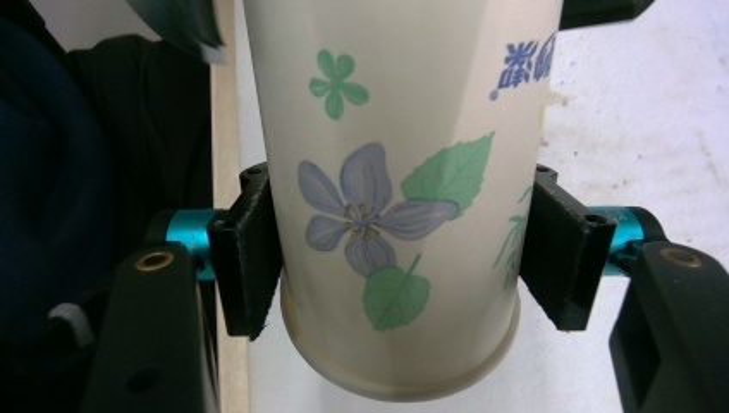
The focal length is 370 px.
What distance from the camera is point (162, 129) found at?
29.6cm

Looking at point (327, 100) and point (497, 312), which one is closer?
point (327, 100)

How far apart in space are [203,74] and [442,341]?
0.30 meters

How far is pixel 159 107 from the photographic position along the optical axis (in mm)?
299

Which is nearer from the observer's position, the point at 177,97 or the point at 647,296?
the point at 647,296

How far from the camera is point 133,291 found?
62mm

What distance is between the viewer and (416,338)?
0.273 feet

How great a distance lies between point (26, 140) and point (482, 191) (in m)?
0.25

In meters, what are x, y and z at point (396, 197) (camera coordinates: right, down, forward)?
(0.006, -0.002, 0.070)

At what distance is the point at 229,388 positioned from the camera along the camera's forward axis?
0.543ft

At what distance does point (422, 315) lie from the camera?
0.08 meters

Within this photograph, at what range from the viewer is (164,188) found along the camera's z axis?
0.29 metres

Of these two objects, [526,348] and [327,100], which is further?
[526,348]

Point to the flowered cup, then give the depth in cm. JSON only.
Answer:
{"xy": [396, 172], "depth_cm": 6.8}

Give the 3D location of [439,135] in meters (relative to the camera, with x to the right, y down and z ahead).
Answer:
(0.013, -0.013, 0.065)

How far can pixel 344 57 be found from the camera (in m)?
0.06

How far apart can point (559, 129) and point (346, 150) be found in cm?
18.4

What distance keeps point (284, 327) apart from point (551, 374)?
12.7cm
